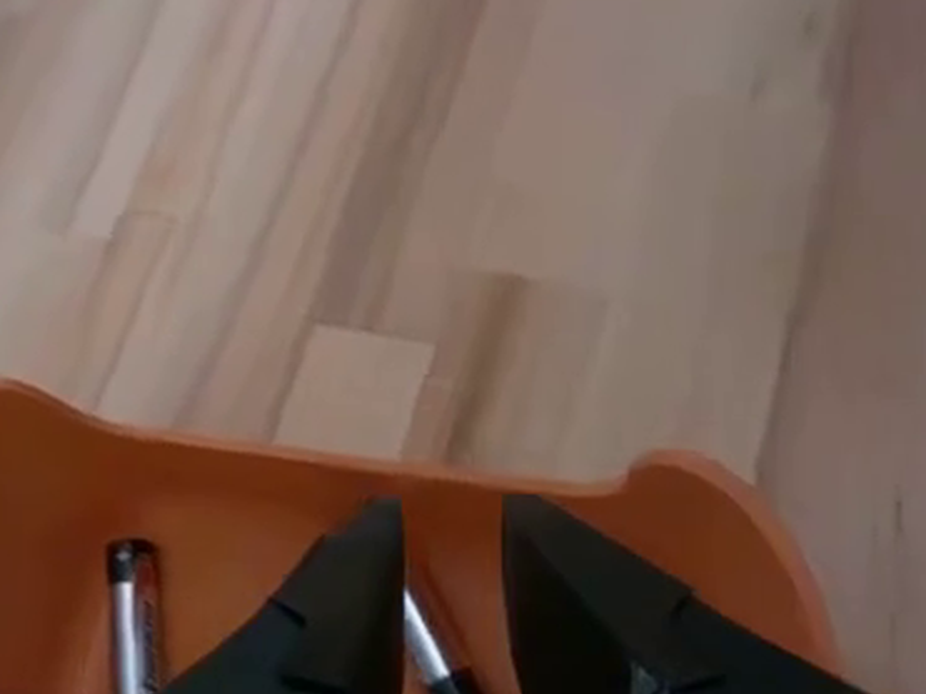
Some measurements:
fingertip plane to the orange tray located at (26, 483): 4 inches
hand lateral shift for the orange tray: 4 inches left
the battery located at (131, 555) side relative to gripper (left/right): left
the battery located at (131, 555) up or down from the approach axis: down
